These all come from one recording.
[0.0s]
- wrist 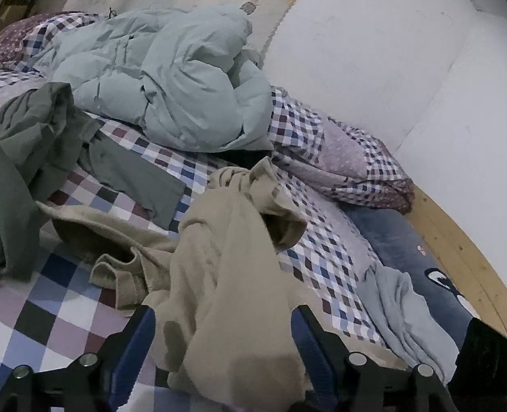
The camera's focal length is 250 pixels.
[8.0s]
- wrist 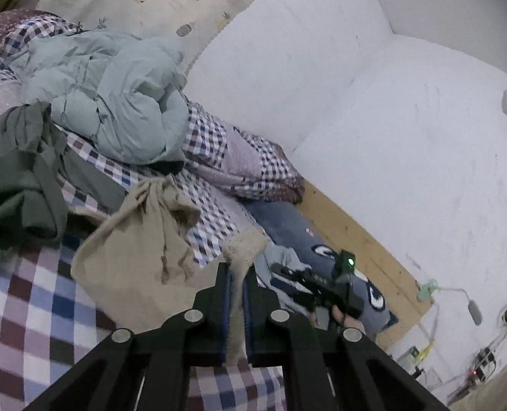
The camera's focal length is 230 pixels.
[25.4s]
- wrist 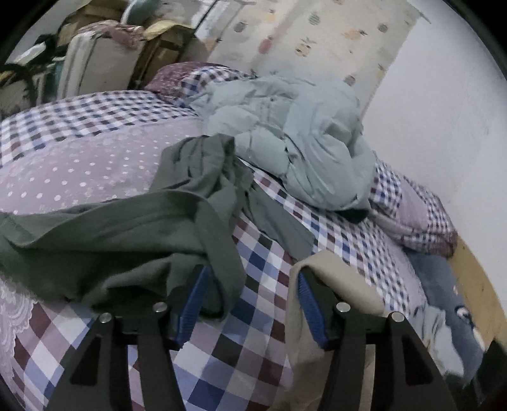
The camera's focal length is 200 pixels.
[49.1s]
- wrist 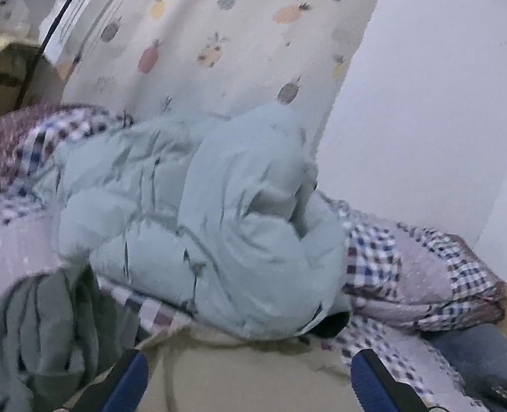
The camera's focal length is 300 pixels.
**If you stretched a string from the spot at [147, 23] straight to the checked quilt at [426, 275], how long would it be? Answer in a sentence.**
I get 54.8 inches.

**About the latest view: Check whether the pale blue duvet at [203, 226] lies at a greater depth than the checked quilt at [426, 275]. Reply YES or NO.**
NO

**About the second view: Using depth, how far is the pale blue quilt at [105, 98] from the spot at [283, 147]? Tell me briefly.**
Approximately 57.2 inches.

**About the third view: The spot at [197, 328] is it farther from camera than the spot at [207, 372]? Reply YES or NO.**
YES

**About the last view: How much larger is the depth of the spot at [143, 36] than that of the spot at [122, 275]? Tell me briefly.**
By about 26.1 inches.

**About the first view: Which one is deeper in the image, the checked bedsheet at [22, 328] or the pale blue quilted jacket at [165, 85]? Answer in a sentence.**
The pale blue quilted jacket, it's more distant.

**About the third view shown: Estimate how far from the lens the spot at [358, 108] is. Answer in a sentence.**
Its depth is about 19.0 inches.

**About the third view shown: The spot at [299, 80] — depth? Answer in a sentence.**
It's about 22.4 inches away.

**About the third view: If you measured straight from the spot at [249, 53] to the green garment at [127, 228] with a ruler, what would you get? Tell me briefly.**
Around 52.6 inches.

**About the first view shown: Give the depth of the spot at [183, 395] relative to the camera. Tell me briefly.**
Close to 4.8 inches.

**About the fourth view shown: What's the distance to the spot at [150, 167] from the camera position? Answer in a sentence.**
The camera is 22.2 inches from the spot at [150, 167].

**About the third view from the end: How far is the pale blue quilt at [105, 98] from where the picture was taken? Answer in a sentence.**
Its depth is about 18.0 inches.

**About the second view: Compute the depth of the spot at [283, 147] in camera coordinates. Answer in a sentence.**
It's about 69.6 inches away.

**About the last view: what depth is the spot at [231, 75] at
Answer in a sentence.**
It's about 44.4 inches away.

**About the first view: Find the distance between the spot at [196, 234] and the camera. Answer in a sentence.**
It's about 7.2 inches away.

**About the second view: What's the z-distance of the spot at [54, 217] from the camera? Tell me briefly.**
Close to 6.7 inches.

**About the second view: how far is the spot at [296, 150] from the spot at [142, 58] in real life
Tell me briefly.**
Straight line: 58.4 inches.

